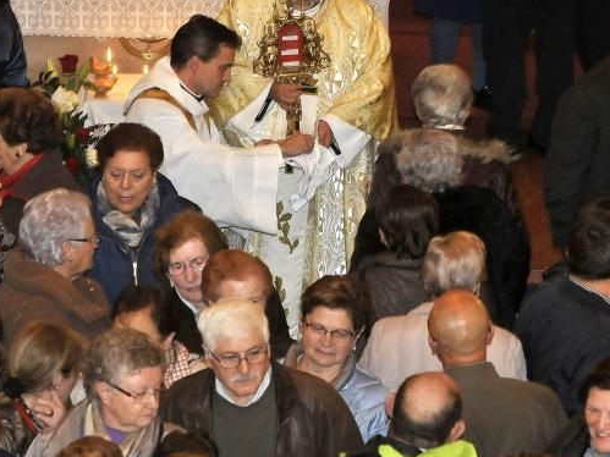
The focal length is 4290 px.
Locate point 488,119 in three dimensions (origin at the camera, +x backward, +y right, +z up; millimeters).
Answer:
(-21777, 929, 555)

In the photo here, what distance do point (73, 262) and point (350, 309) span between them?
1.30 m

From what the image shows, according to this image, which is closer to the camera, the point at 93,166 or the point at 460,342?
the point at 460,342

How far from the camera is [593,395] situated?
1120 cm

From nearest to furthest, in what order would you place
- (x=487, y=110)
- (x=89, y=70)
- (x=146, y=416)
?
(x=146, y=416), (x=89, y=70), (x=487, y=110)

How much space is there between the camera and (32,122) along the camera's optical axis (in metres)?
14.5

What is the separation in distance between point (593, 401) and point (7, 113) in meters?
3.81

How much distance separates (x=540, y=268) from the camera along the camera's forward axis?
18653 millimetres

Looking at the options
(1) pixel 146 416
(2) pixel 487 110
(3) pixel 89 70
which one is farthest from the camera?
(2) pixel 487 110

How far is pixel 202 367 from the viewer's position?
12572mm

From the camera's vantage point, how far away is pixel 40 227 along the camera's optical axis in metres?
13.0

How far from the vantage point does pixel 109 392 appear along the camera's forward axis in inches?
438

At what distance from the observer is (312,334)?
12095 millimetres

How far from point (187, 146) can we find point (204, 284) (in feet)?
10.7

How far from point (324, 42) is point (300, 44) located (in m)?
0.39

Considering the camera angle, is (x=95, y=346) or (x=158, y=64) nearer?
(x=95, y=346)

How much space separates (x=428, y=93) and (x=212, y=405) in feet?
12.1

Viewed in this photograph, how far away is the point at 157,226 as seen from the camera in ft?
46.5

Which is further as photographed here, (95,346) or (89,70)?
(89,70)

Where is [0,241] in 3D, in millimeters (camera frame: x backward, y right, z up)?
(-14045, -998, -42)

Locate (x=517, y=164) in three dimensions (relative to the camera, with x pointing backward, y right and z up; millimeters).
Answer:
(-20841, 1032, 311)

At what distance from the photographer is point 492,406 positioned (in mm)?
11713

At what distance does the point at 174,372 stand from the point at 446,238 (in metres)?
0.99
